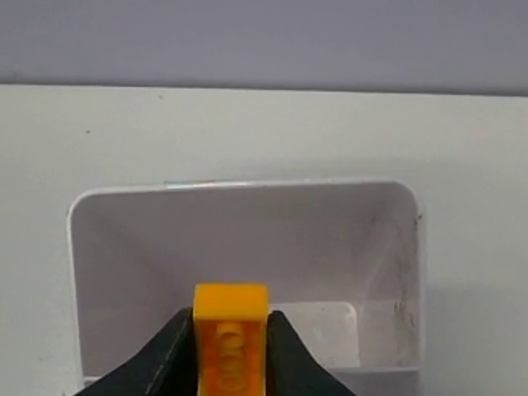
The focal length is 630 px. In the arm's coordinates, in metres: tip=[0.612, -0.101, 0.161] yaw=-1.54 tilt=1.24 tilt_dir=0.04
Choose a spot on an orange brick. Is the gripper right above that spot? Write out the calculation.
Orange brick: pixel (231, 342)
Spot straight below the gripper: (230, 320)
Offset right in the image ≈ 0.003 m
Offset up in the image ≈ -0.011 m
Image right, in the arm's axes = (cos(yaw), sin(yaw)) = (cos(-1.54), sin(-1.54)) = (0.031, -1.000)
Image up, in the arm's axes = (-sin(yaw), cos(yaw)) = (1.000, 0.031)
Move = offset right · image right + offset up · image up = 0.003 · (0.031, -1.000) + (-0.011) · (1.000, 0.031) = (-0.011, -0.003) m
New position = tip + move = (0.612, -0.101) + (-0.011, -0.003) = (0.601, -0.104) m
Length of the move = √((-0.011)² + (-0.003)²) = 0.011 m
Lined up (within 0.02 m)? 0.011 < 0.02, so yes
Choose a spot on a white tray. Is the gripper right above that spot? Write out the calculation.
White tray: pixel (105, 274)
Spot straight below the gripper: (230, 320)
Offset right in the image ≈ -0.041 m
Offset up in the image ≈ 0.022 m
Image right, in the arm's axes = (cos(yaw), sin(yaw)) = (cos(-1.54), sin(-1.54)) = (0.031, -1.000)
Image up, in the arm's axes = (-sin(yaw), cos(yaw)) = (1.000, 0.031)
Move = offset right · image right + offset up · image up = -0.041 · (0.031, -1.000) + 0.022 · (1.000, 0.031) = (0.021, 0.042) m
New position = tip + move = (0.612, -0.101) + (0.021, 0.042) = (0.633, -0.059) m
Length of the move = √(0.021² + 0.042²) = 0.047 m
Lined up (within 0.02 m)? 0.047 ≥ 0.02, so no
